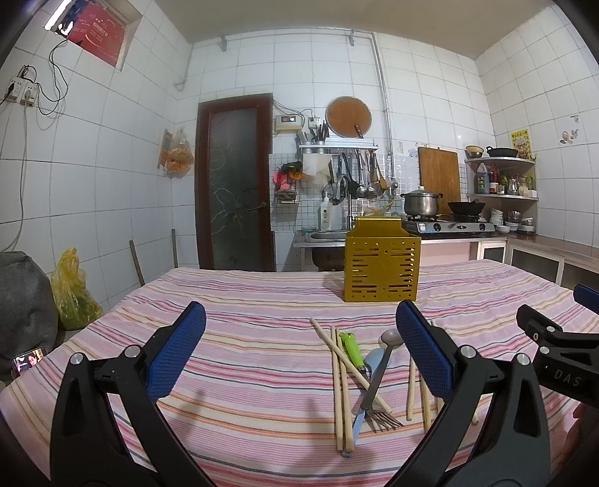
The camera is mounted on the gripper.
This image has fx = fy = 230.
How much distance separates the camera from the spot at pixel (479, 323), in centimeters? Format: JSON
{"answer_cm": 27.8}
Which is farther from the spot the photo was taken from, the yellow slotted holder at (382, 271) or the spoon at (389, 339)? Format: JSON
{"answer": "yellow slotted holder"}
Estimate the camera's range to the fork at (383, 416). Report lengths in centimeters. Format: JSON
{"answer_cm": 15.7}
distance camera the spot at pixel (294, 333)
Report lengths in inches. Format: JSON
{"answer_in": 12.8}
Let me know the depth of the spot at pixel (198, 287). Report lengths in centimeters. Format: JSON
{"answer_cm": 49.3}
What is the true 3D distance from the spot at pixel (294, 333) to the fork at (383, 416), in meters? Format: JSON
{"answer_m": 0.191}
